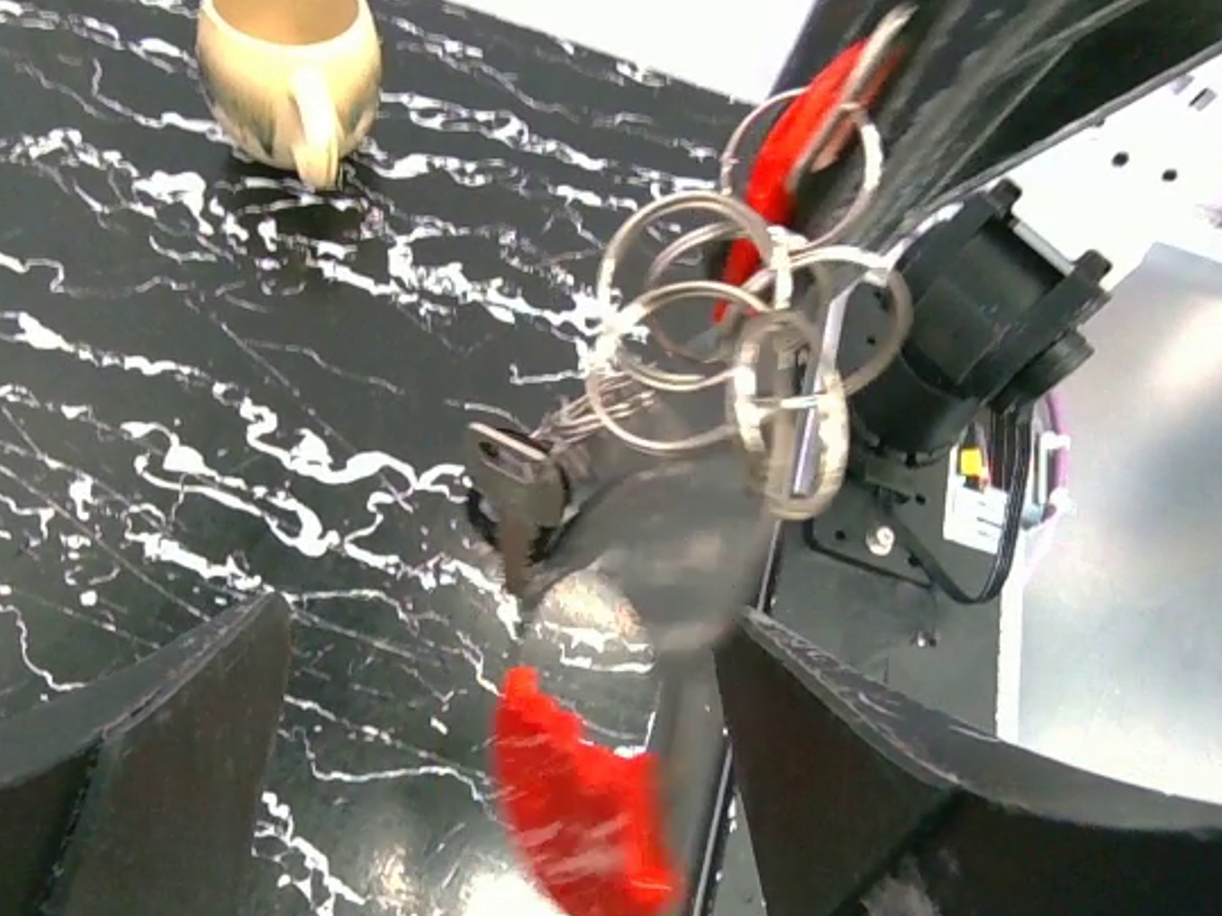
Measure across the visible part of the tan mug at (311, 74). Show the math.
True size: about 9.5 cm
Opposite edges: (202, 74), (379, 74)
Size in pixels = 379 - 202 = 177 px
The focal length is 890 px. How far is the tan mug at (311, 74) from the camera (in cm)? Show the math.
Depth = focal length * true size / size in pixels = 890 * 9.5 / 177 = 47.8 cm
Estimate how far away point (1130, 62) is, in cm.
11.7
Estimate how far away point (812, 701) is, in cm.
10.5
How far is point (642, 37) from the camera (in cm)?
65.7
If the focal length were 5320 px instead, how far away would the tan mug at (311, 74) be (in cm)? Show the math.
Depth = focal length * true size / size in pixels = 5320 * 9.5 / 177 = 285.5 cm
